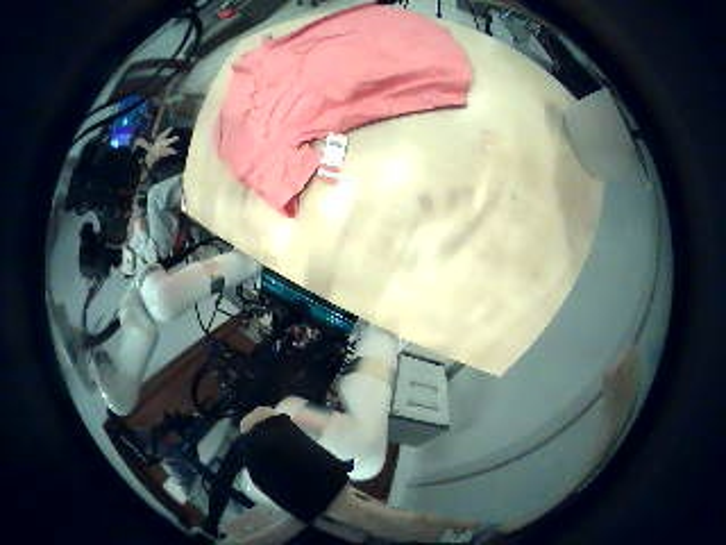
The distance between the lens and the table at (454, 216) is 10 inches.
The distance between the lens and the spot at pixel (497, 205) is 9 inches.
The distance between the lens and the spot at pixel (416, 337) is 14 inches.
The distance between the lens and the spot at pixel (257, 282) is 20 inches.
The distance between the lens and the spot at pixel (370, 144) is 10 inches.
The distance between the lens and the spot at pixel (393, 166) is 10 inches.
